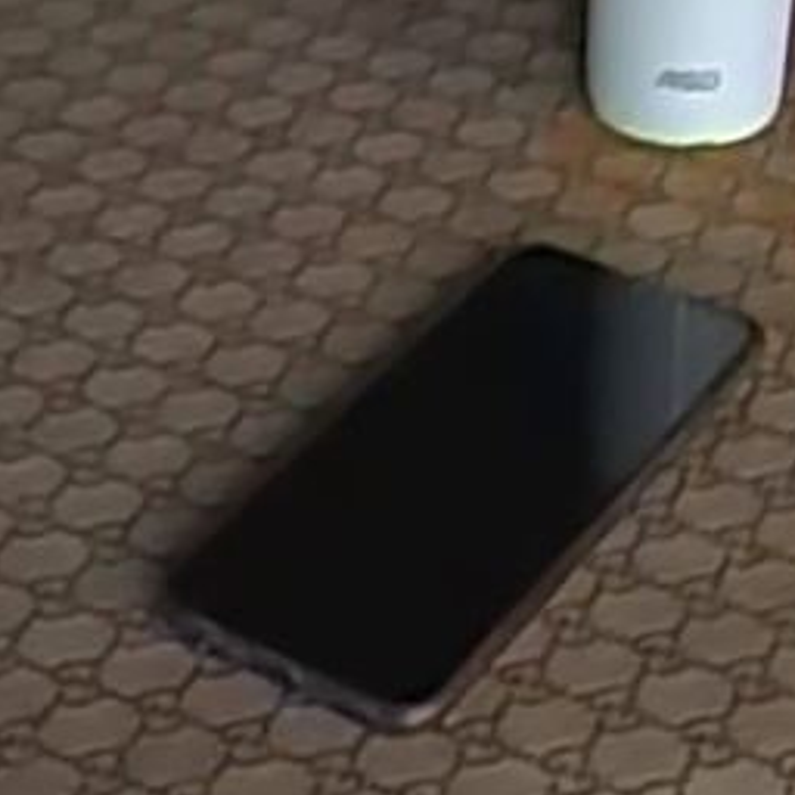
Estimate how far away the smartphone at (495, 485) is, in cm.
55.4
